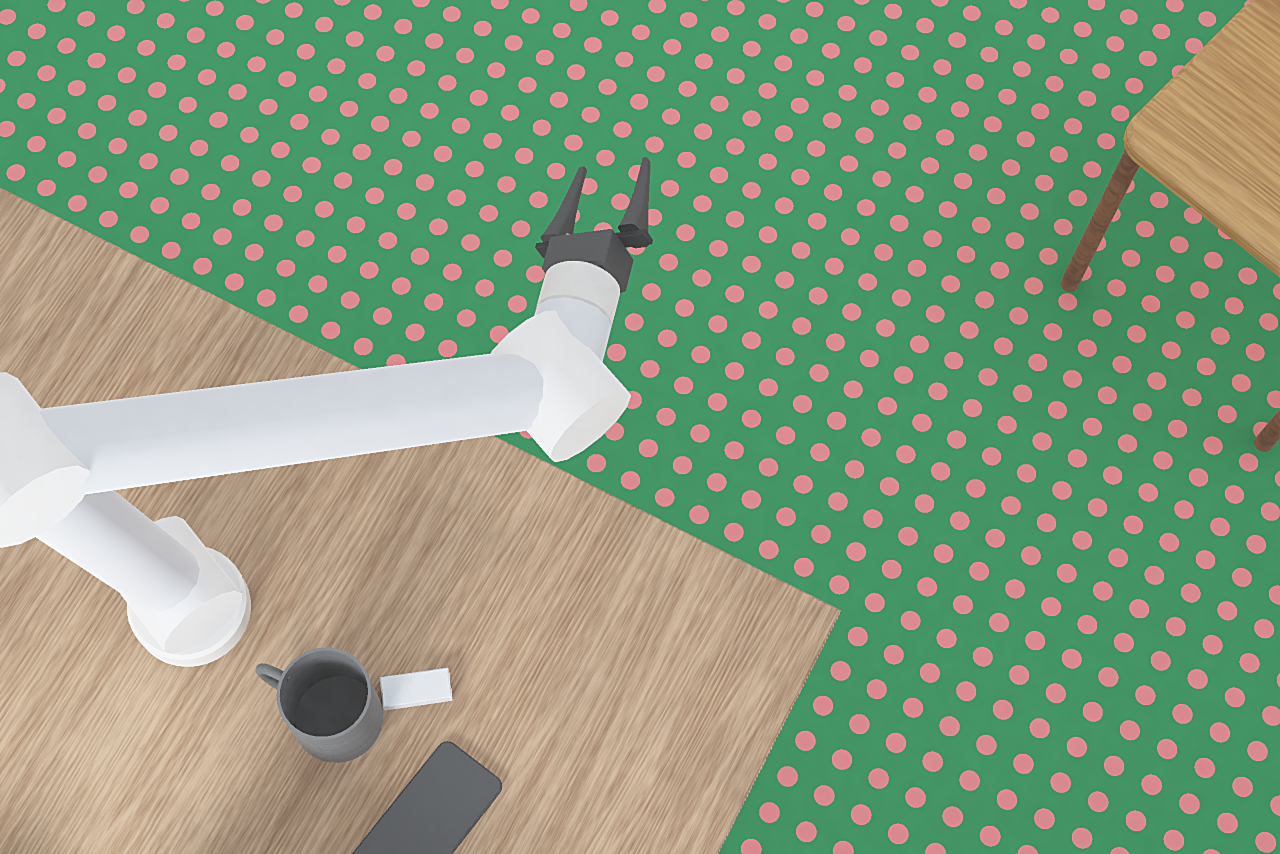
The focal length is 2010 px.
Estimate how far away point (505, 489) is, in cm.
206.5
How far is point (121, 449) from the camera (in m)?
1.522
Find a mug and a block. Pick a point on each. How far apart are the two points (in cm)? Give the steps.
Mug: at (327, 703), depth ≈ 197.9 cm
Block: at (416, 689), depth ≈ 197.3 cm
Gap in the image plane ≈ 8.9 cm
Depth gap = 197.9 - 197.3 = 0.6 cm
Total distance = √(gap in the image plane² + depth gap²) = √(8.9² + 0.6²) = 8.9 cm
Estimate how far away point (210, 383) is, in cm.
210.2
